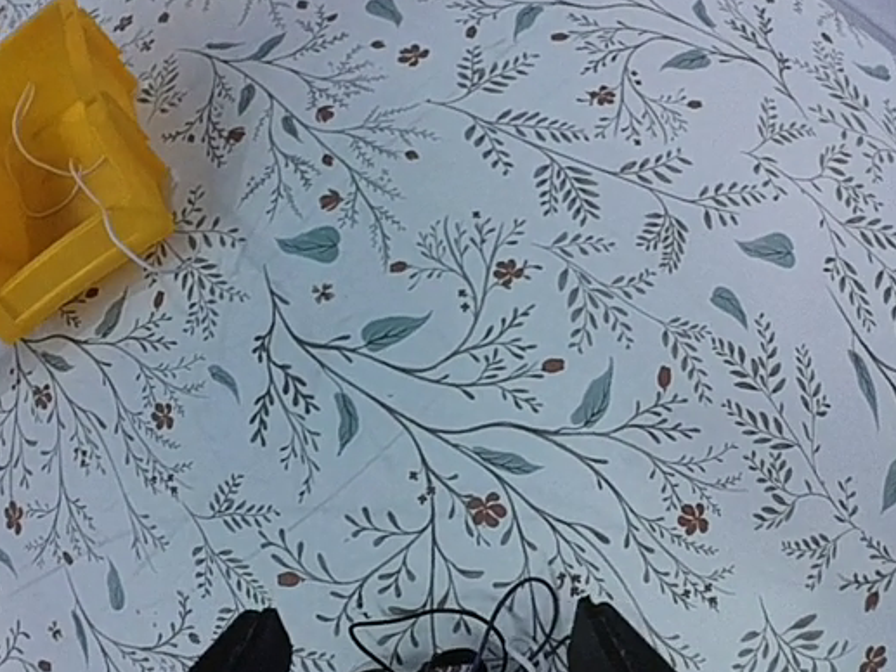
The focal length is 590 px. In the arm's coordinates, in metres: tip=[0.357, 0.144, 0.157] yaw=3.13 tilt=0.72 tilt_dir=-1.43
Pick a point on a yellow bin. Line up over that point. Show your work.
Yellow bin: pixel (80, 94)
Going straight down, the gripper lands at: (472, 552)
Offset right in the picture: about -0.176 m
Offset up in the picture: about 0.209 m
Picture right, in the arm's axes = (cos(yaw), sin(yaw)) = (cos(3.13), sin(3.13)) = (-1.000, 0.012)
Picture up, in the arm's axes = (-sin(yaw), cos(yaw)) = (-0.012, -1.000)
Move = offset right * picture right + offset up * picture up = -0.176 * (-1.000, 0.012) + 0.209 * (-0.012, -1.000) = (0.173, -0.211) m
Target = tip + move = (0.357, 0.144) + (0.173, -0.211) = (0.530, -0.067) m
Length of the move = sqrt(0.173^2 + (-0.211)^2) = 0.273 m
Lined up to begin with (within 0.02 m)? 0.273 >= 0.02, so no
